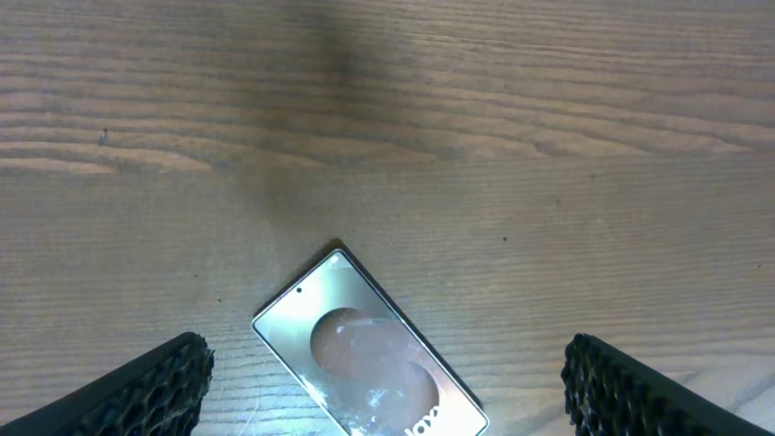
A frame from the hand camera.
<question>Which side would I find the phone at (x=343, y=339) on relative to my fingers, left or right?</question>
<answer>left</answer>
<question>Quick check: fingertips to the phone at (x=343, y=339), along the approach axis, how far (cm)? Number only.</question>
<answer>12.7</answer>
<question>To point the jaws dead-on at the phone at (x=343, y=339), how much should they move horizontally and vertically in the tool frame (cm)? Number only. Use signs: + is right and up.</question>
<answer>-3.1, -11.4</answer>
